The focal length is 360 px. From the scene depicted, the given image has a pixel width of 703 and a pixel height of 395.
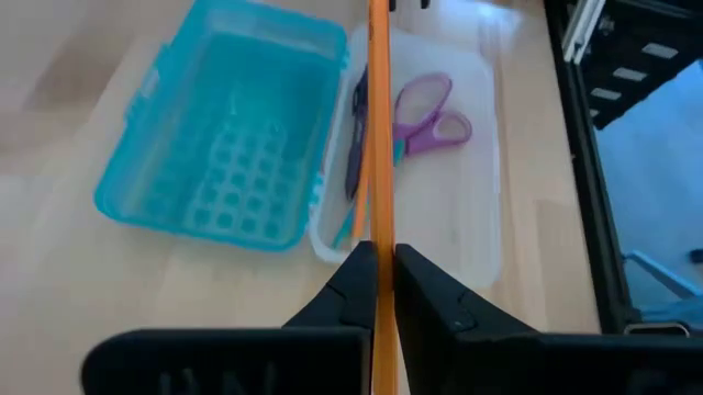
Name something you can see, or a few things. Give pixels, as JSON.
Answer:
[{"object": "orange pencil", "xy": [381, 144]}]

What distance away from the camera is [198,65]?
31.2 centimetres

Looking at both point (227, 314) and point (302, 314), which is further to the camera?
point (227, 314)

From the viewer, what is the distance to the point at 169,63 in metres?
0.302

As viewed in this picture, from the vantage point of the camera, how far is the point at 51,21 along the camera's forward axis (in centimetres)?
30.5

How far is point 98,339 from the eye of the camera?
21.6cm

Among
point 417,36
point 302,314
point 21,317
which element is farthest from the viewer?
point 417,36

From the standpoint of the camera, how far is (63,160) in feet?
0.844

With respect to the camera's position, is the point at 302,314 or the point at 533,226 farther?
the point at 533,226

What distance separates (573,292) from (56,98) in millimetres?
442

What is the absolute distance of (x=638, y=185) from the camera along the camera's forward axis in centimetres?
147.4

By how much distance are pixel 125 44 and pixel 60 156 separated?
117mm

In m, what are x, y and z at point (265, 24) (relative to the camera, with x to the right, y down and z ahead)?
(-0.085, -0.168, 0.336)

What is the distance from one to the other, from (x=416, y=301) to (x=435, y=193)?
0.771 ft

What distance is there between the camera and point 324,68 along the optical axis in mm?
335

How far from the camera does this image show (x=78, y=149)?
0.263m

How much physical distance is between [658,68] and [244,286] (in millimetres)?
629

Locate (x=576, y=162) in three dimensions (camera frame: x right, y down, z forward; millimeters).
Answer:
(221, -38, 352)
